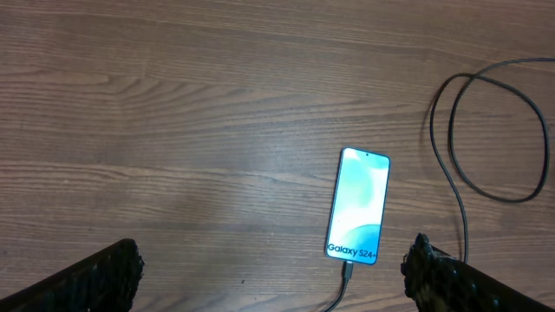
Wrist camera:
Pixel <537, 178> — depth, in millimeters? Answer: About 463 millimeters.
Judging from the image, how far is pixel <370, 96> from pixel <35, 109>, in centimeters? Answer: About 46.7 centimeters.
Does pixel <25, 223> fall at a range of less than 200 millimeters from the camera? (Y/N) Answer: N.
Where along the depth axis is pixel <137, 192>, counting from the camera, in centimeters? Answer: About 36.7 centimeters.
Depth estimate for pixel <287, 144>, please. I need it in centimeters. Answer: About 40.7 centimeters.
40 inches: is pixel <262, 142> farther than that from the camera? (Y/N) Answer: N.
